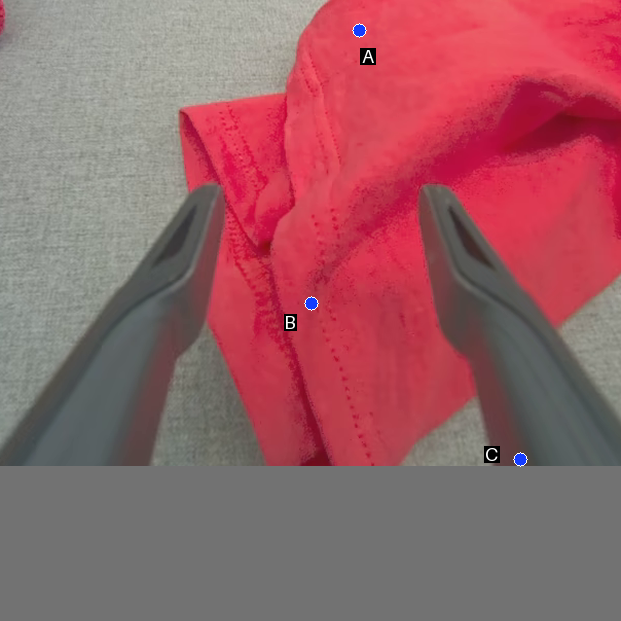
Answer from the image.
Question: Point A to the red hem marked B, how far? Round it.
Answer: ~11 centimeters

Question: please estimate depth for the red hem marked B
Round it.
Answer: ~12 centimeters

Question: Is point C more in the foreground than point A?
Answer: yes

